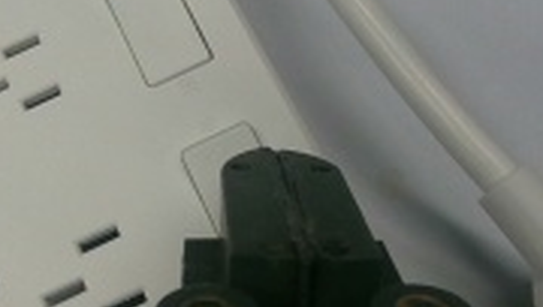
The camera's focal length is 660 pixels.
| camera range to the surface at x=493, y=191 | 11.5 cm |
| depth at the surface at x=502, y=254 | 13.5 cm |
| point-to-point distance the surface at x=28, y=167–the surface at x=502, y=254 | 9.4 cm |
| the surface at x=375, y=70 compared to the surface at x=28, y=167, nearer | The surface at x=28, y=167 |
